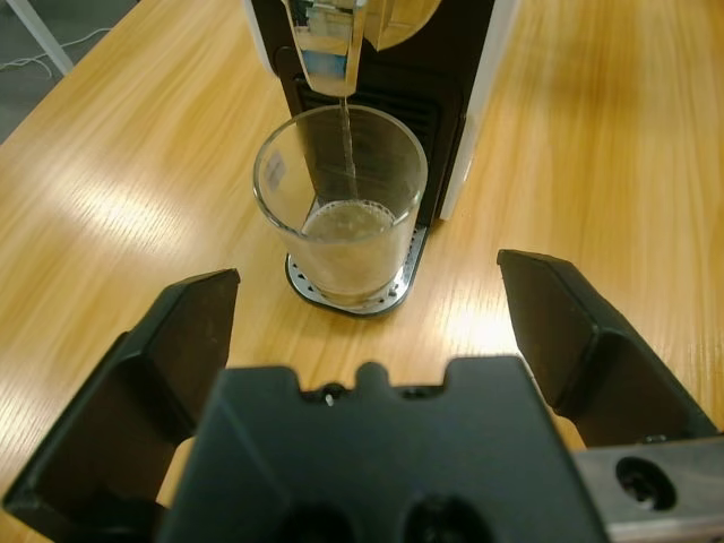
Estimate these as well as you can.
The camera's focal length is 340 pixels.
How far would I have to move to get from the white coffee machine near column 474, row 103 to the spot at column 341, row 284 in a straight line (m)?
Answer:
0.101 m.
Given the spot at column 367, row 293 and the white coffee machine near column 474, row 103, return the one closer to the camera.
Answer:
The white coffee machine near column 474, row 103.
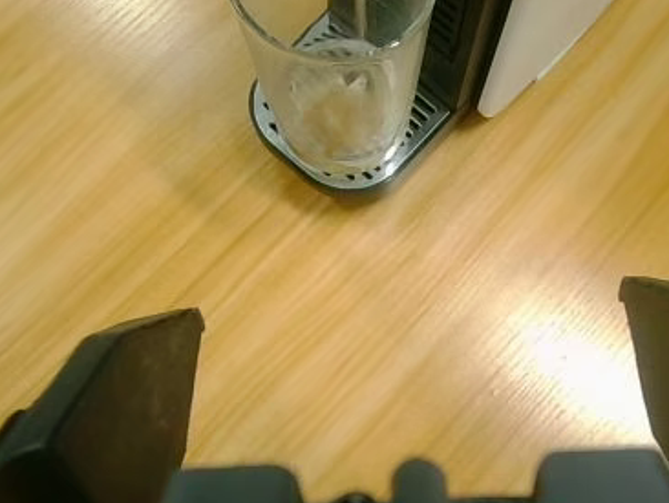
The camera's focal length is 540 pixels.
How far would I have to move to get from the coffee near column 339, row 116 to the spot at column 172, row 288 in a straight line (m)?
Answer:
0.121 m.
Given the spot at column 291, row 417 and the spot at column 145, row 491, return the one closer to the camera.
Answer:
The spot at column 145, row 491.
